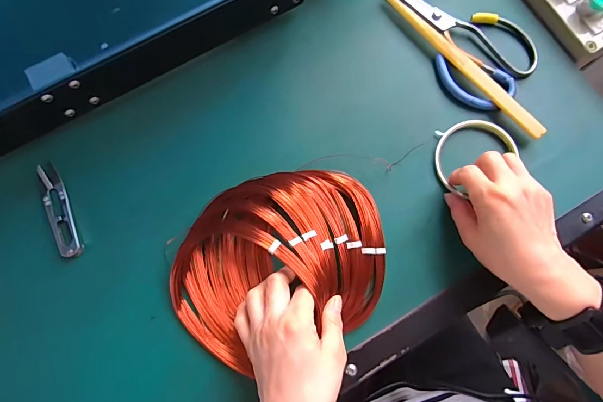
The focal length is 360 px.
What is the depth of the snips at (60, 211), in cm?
35.2
